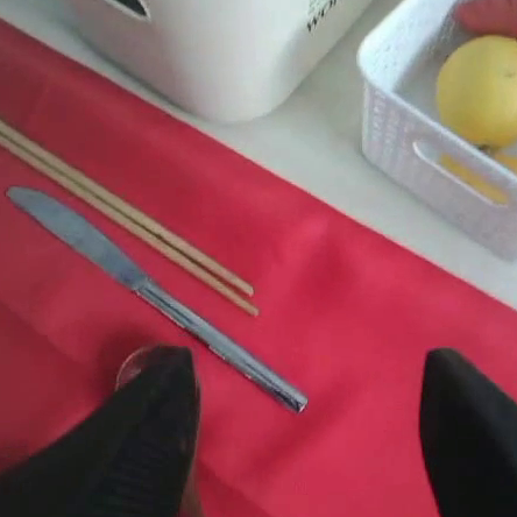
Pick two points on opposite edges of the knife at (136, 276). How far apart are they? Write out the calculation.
Physical size ≈ 20.6 cm
Edges: (15, 186), (307, 402)
Apparent size = √((307 - 15)² + (402 - 186)²) = 363 px
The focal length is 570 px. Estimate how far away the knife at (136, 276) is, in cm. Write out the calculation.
Distance = focal length · physical size / apparent size = 570 · 20.6 / 363 = 32.3 cm
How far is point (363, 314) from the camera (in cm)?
31.1
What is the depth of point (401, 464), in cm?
28.7
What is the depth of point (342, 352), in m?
0.305
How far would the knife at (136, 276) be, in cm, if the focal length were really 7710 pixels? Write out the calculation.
Distance = focal length · physical size / apparent size = 7710 · 20.6 / 363 = 437.5 cm
